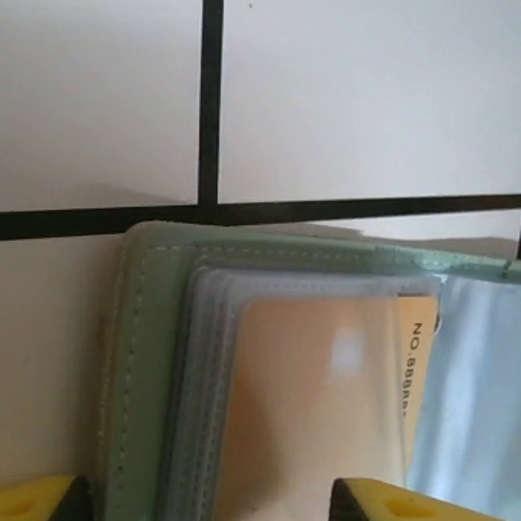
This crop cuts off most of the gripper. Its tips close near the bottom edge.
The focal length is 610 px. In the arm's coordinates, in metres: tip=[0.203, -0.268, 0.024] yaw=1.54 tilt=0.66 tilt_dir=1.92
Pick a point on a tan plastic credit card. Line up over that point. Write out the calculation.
Tan plastic credit card: at (305, 373)
Going straight down, the gripper lands at: (211, 504)
Offset right in the picture ~ 0.015 m
Offset up in the picture ~ 0.019 m
Picture right, in the arm's axes = (cos(yaw), sin(yaw)) = (cos(1.54), sin(1.54)) = (0.031, 1.000)
Picture up, in the arm's axes = (-sin(yaw), cos(yaw)) = (-1.000, 0.031)
Move = offset right * picture right + offset up * picture up = 0.015 * (0.031, 1.000) + 0.019 * (-1.000, 0.031) = (-0.019, 0.016) m
Goal = tip + move = (0.203, -0.268) + (-0.019, 0.016) = (0.184, -0.252) m
Distance to move = sqrt((-0.019)**2 + 0.016**2) = 0.025 m
Lined up before moving (within 0.02 m)? 0.025 >= 0.02, so no
